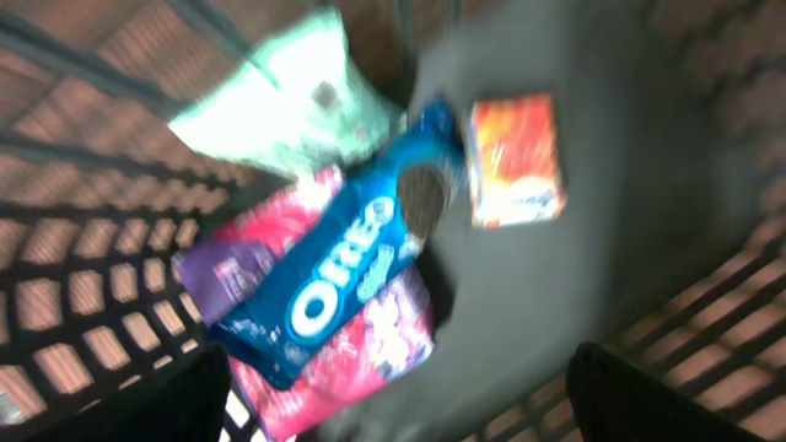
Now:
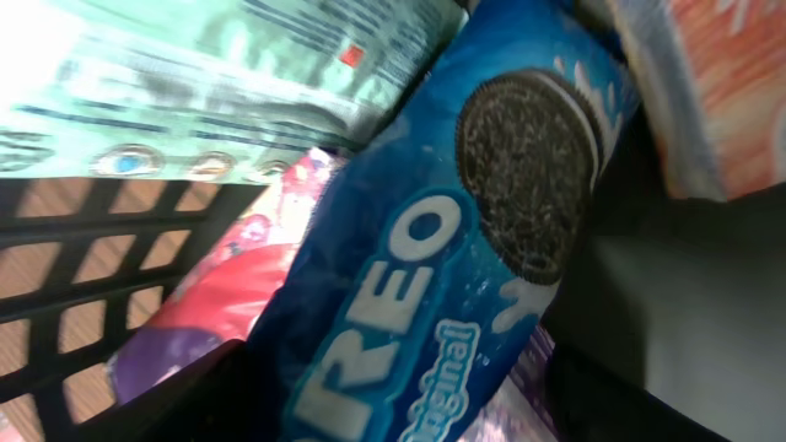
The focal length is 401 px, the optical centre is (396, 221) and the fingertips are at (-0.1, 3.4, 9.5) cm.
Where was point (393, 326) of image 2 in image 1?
[364, 244]
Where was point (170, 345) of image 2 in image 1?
[232, 247]
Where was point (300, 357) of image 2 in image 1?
[320, 250]
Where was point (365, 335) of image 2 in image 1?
[350, 245]
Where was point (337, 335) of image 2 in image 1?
[338, 243]
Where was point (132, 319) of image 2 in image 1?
[178, 238]
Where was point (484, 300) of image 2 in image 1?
[398, 240]
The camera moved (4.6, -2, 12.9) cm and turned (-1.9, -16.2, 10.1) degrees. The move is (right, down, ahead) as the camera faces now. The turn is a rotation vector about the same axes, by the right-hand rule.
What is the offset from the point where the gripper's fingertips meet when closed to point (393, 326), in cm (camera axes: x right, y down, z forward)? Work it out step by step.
Match in image 1: (364, 244)
Lens distortion: small
Without the rotation = (364, 244) rotated by (1.9, 16.2, -10.1) degrees = (481, 226)
Disparity in y = 226 - 326 = -100 px
Pixels from centre = 226 - 221 = 5 px
Depth = (focal length * move down - pixels from centre * move ahead) / disparity = (401 * (-2) - 5 * 12.9) / (-100) = (-802 - 64.5) / (-100) = -866.5 / (-100) = 8.7 cm
Right of the camera = (x - centre x) * depth / focal length = (393 - 396) * 8.7 / 401 = -0.1 cm
Down from the camera = (y - centre y) * depth / focal length = (326 - 221) * 8.7 / 401 = 2.3 cm
From the fingertips = (right, down, depth) - fingertips = (-0.1, 2.3, 8.7) - (-0.1, 3.4, 9.5) = (0.0, -1.1, -0.8) cm
Between the fingers? maybe
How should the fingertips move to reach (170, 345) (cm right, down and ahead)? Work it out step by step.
Match in image 1: (232, 247)
Lens distortion: small
Without the rotation = (232, 247) rotated by (1.9, 16.2, -10.1) degrees = (359, 249)
Disparity in x = 359 - 170 = 189 px
Pixels from centre = 359 - 396 = -37 px
Depth = (focal length * move right - pixels from centre * move ahead) / disparity = (401 * 4.6 - (-37) * 12.9) / 189 = (1844.6 - (-477.3)) / 189 = 2321.9 / 189 = 12.3 cm
Right of the camera = (x - centre x) * depth / focal length = (170 - 396) * 12.3 / 401 = -6.9 cm
Down from the camera = (y - centre y) * depth / focal length = (345 - 221) * 12.3 / 401 = 3.8 cm
From the fingertips = (right, down, depth) - fingertips = (-6.9, 3.8, 12.3) - (-0.1, 3.4, 9.5) = (-6.8, 0.4, 2.8) cm
Between the fingers? no
